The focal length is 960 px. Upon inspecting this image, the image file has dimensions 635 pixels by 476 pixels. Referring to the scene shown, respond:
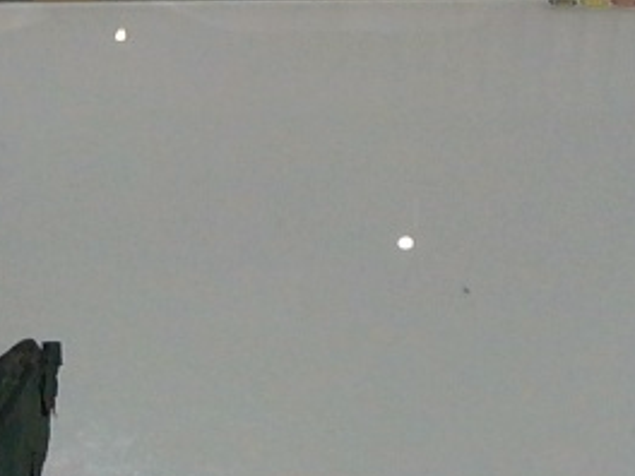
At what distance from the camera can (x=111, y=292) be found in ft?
1.751

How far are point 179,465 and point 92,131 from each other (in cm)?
32.8

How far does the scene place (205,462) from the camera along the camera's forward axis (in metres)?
0.435

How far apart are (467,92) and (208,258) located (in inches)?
10.67

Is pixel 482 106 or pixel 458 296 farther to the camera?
pixel 482 106

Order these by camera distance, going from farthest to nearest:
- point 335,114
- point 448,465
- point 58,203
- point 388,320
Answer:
1. point 335,114
2. point 58,203
3. point 388,320
4. point 448,465

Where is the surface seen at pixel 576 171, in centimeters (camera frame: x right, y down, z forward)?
(17.1, -4.4, 62.9)

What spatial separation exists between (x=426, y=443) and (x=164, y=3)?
0.572m

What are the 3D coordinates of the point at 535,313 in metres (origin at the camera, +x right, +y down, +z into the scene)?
(0.116, 0.039, 0.514)

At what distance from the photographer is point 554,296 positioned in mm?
524

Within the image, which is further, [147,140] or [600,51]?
[600,51]

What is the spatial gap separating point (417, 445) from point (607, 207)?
232 millimetres

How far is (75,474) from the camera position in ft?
1.407

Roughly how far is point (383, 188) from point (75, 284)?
0.661 feet

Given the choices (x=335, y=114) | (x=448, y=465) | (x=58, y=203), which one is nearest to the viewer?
(x=448, y=465)

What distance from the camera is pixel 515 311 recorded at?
0.516 metres

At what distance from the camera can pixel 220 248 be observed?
567mm

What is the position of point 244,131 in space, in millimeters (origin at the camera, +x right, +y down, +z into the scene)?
(-52, -78, 685)

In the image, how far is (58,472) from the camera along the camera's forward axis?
0.430m

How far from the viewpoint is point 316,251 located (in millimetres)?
563

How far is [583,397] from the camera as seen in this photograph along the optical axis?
1.516ft

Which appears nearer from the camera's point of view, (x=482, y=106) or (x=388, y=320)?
(x=388, y=320)

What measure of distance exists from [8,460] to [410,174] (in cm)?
55.0
